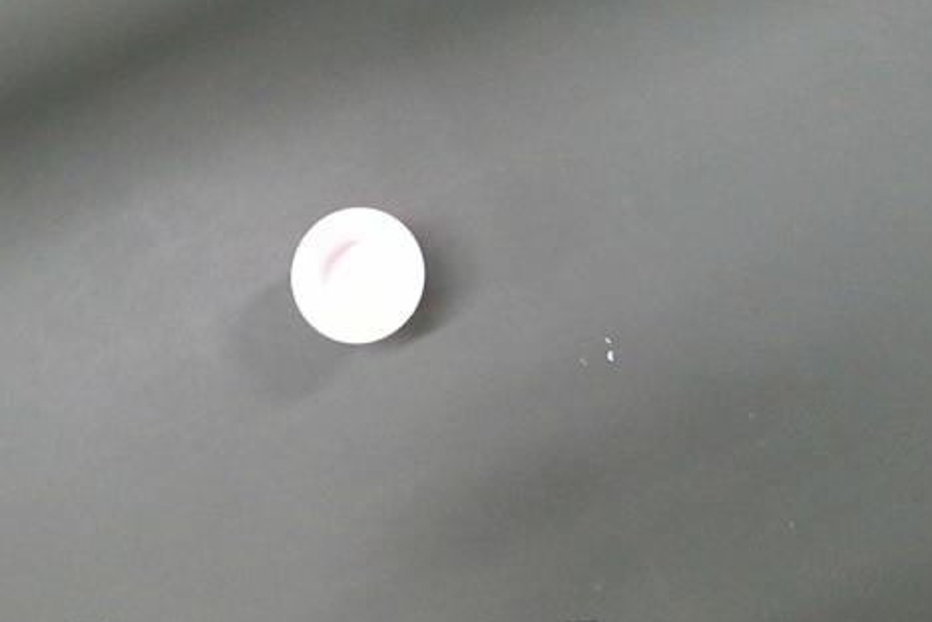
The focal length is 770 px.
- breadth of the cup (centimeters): 7.8
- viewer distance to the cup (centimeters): 46.4
